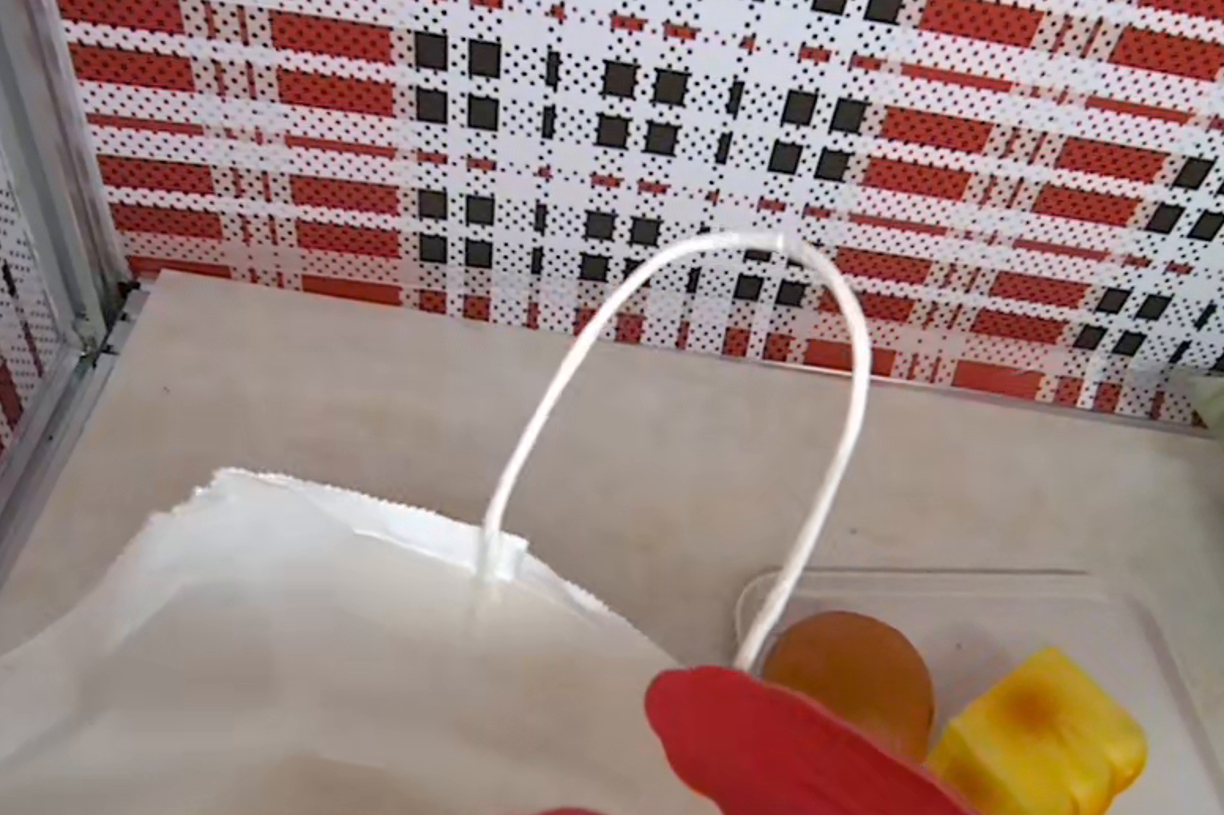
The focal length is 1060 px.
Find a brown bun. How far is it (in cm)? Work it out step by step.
Pixel: (854, 669)
Edge pixels: (787, 629), (935, 714)
Size in the image = sqrt((935 - 787)^2 + (714 - 629)^2) = 171 px
Physical size ≈ 8.7 cm
Distance = focal length * physical size / size in the image = 1060 * 8.7 / 171 = 53.9 cm
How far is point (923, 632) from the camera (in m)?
0.63
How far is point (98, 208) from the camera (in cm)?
67.6
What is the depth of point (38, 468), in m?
0.65
